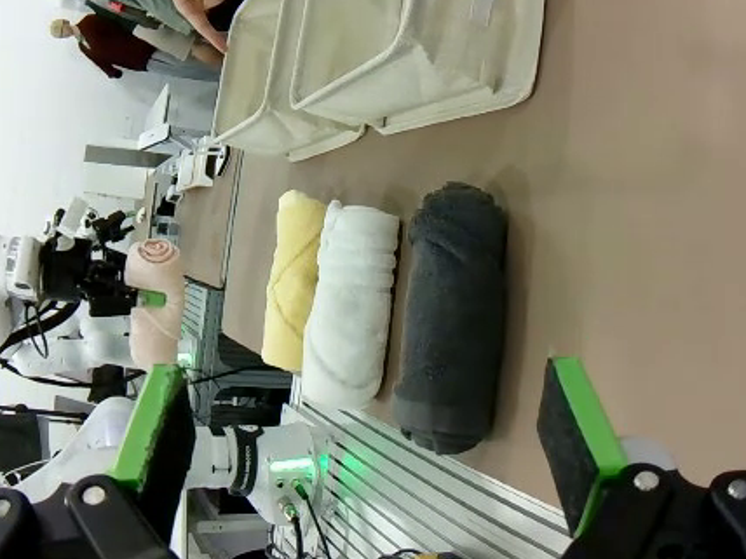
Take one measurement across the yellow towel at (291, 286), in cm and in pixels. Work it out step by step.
Physical size ≈ 21.7 cm
Endpoints: (280, 366), (304, 195)
Apparent size = √((304 − 280)² + (366 − 195)²) = 173 px
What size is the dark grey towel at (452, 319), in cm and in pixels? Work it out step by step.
Physical size ≈ 21.5 cm
Endpoints: (440, 453), (466, 185)
Apparent size = √((466 − 440)² + (453 − 185)²) = 269 px
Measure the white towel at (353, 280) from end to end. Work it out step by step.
Physical size ≈ 20.7 cm
Endpoints: (335, 407), (364, 207)
Apparent size = √((364 − 335)² + (407 − 207)²) = 202 px
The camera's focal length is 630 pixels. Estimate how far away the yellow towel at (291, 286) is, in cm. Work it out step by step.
Distance = focal length × physical size ÷ apparent size = 630 × 21.7 ÷ 173 = 79.0 cm
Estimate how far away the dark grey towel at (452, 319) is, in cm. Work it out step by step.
Distance = focal length × physical size ÷ apparent size = 630 × 21.5 ÷ 269 = 50.4 cm
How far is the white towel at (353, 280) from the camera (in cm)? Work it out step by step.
Distance = focal length × physical size ÷ apparent size = 630 × 20.7 ÷ 202 = 64.6 cm
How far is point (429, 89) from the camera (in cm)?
52.5
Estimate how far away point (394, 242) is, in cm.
65.6
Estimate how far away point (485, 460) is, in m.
0.488
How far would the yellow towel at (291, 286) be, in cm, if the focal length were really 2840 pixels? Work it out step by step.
Distance = focal length × physical size ÷ apparent size = 2840 × 21.7 ÷ 173 = 356.2 cm
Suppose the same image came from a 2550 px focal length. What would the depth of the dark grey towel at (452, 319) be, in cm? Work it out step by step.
Distance = focal length × physical size ÷ apparent size = 2550 × 21.5 ÷ 269 = 203.8 cm
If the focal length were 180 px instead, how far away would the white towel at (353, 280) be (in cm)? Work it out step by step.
Distance = focal length × physical size ÷ apparent size = 180 × 20.7 ÷ 202 = 18.4 cm
